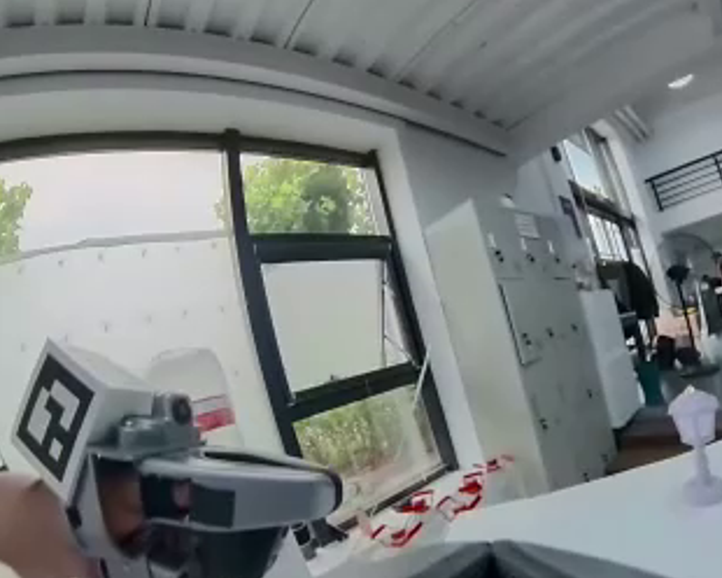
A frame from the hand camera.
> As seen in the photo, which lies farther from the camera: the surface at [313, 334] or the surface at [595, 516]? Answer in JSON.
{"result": "surface at [313, 334]"}
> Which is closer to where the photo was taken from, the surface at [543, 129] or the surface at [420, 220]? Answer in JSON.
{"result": "surface at [420, 220]"}
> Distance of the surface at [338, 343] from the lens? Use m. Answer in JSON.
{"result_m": 2.07}
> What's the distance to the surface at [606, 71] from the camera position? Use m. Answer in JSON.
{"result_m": 2.03}
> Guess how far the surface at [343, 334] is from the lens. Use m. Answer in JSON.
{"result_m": 2.10}
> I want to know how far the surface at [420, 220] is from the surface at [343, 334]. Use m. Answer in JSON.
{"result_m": 0.83}
